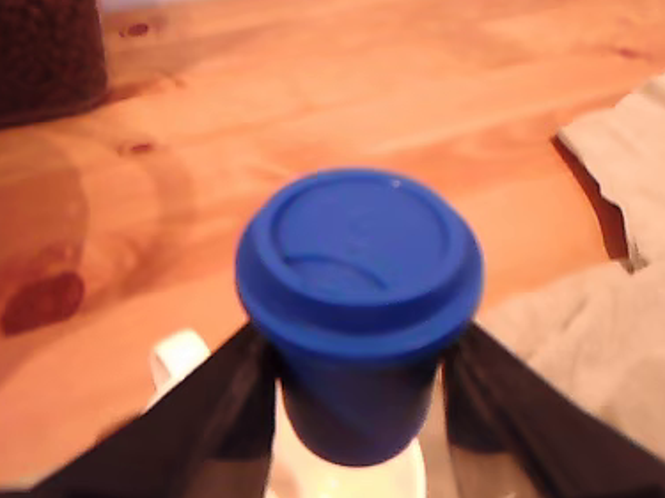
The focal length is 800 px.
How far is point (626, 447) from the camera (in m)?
0.083
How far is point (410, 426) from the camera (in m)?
0.128
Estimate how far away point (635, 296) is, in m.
0.345
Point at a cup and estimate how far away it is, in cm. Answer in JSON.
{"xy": [359, 270], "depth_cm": 11.0}
